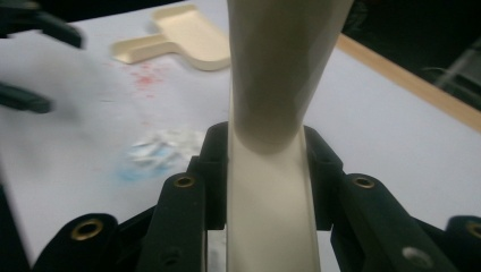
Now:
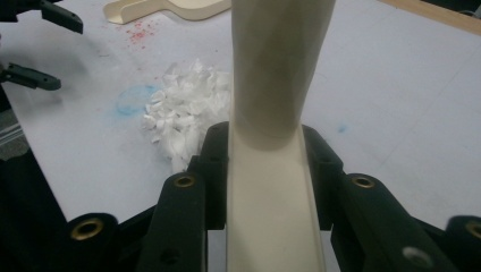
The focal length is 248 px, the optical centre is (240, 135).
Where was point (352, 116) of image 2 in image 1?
hidden
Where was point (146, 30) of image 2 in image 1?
[154, 74]
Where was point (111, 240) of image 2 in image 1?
on the gripper
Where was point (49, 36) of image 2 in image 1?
[45, 67]
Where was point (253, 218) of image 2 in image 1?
moved
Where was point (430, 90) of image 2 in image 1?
[428, 183]
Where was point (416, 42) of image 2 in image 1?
[414, 126]
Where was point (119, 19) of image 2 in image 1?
[126, 58]
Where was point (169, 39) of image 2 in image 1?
[177, 89]
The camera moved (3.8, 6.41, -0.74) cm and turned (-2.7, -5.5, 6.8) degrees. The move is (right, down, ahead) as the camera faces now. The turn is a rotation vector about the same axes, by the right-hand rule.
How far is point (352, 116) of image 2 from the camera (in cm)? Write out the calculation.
Same point in image 1: hidden, so can't triangulate
Depth by eye ≈ 24.5 cm
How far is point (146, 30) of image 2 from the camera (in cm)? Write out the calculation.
Same point in image 1: (154, 74)
Lens distortion: small
Corrected for the turn = (154, 74) rotated by (2.7, 5.5, -6.8) degrees = (172, 73)
Parallax in y = 73 − 30 = 43 px
Pixels from centre = 73 − 135 = -62 px
Depth = (focal length × move down − pixels from centre × move ahead) / parallax = (248 × 6.41 − (-62) × (-0.74)) / 43 = (1589.68 − 45.88) / 43 = 1543.8 / 43 = 35.9 cm
